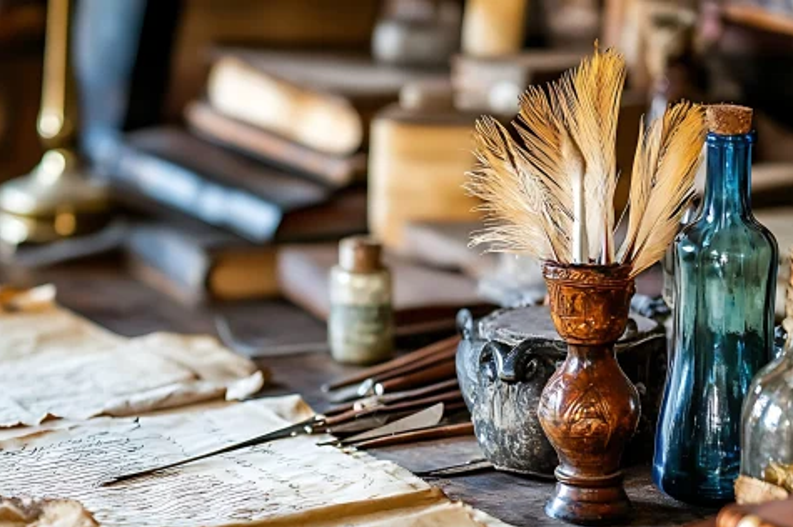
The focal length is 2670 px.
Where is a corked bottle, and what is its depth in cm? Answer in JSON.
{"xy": [717, 322], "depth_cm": 116.9}
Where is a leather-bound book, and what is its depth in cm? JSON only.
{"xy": [231, 190], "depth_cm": 165.9}
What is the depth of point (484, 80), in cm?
164.7
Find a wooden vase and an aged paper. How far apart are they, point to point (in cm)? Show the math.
Wooden vase: at (588, 392), depth ~ 114.1 cm
Aged paper: at (126, 452), depth ~ 126.0 cm
Difference across the image ~ 20.6 cm
Depth difference = 126.0 - 114.1 = 11.9 cm
Total distance = sqrt(difference across the image**2 + depth difference**2) = sqrt(20.6**2 + 11.9**2) = 23.8 cm
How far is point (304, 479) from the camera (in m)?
1.214
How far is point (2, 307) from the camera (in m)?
1.547
